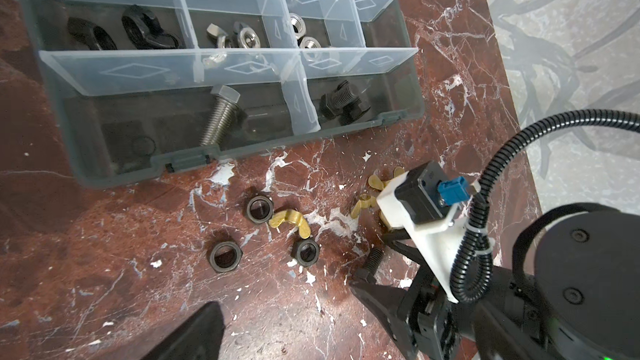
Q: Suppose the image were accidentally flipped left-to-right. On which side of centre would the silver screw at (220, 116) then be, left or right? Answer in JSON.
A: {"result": "right"}
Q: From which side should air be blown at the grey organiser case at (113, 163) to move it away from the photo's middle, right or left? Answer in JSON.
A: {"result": "right"}
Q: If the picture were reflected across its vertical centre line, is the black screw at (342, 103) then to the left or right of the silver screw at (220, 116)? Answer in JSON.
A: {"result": "left"}
